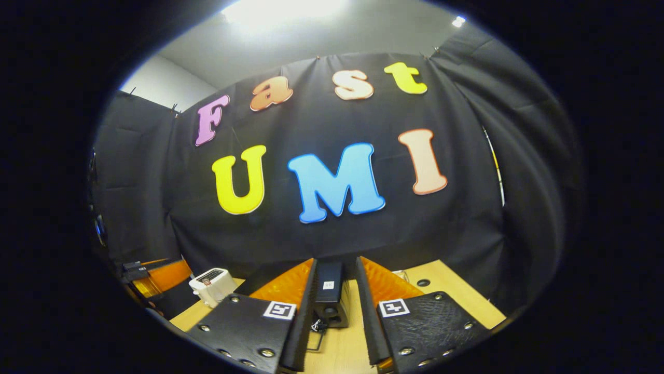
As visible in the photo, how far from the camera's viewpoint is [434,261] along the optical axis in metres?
0.622

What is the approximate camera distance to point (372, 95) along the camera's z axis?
0.683 metres

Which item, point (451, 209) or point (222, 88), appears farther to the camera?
point (222, 88)

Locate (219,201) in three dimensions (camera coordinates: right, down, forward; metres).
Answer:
(-0.553, 0.056, 0.668)

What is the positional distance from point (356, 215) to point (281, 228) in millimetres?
323

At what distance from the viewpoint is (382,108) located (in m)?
0.673

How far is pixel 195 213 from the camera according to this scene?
0.635 m

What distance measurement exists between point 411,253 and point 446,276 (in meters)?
0.213

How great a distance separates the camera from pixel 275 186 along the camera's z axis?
673mm

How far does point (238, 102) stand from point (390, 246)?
1.143 m

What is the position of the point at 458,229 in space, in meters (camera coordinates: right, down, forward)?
(0.598, 0.210, 0.613)

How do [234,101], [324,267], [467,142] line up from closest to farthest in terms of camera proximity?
1. [324,267]
2. [467,142]
3. [234,101]

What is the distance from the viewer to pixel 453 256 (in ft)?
1.987

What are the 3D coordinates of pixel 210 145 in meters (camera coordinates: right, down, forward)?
(-0.657, -0.278, 0.677)

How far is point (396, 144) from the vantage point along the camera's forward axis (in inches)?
25.80

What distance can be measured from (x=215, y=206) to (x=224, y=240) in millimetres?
195

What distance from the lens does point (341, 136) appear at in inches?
26.33

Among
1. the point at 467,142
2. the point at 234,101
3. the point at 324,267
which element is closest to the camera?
the point at 324,267

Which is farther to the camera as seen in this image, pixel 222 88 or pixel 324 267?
pixel 222 88

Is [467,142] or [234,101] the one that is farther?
[234,101]

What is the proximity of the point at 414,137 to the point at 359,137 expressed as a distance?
255 mm

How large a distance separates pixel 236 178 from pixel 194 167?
0.301 m

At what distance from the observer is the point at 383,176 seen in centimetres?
65.1
